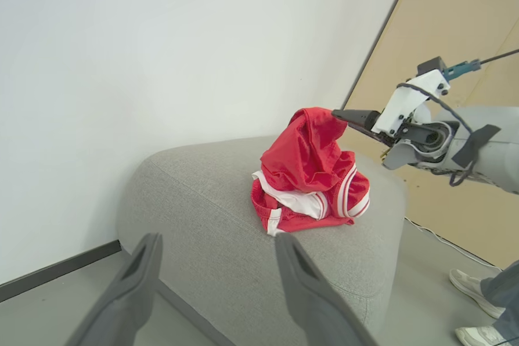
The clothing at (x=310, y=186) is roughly 17.3 cm across.
